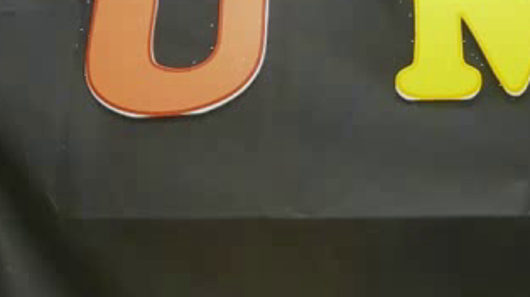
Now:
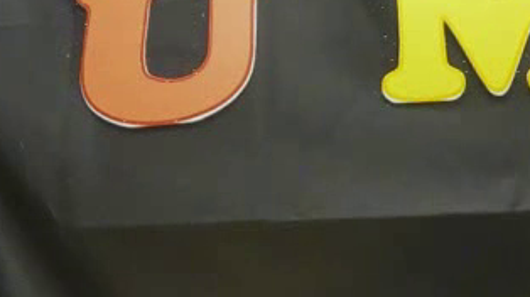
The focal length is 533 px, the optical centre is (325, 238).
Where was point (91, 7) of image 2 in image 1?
out of view
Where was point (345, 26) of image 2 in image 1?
[359, 19]
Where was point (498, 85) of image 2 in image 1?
[515, 85]
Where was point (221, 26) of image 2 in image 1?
[232, 16]
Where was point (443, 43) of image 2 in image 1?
[459, 40]
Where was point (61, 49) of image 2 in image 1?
[68, 37]
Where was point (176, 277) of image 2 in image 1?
[177, 273]
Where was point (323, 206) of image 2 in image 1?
[330, 204]
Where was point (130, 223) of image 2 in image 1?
[132, 216]
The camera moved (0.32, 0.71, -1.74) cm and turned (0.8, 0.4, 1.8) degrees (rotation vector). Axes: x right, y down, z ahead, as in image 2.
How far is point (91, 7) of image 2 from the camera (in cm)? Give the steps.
In image 1: out of view, so can't triangulate
Depth ≈ 64.9 cm
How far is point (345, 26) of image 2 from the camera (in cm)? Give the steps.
In image 1: (359, 19)
Lens distortion: too large to triangulate
Depth ≈ 63.0 cm
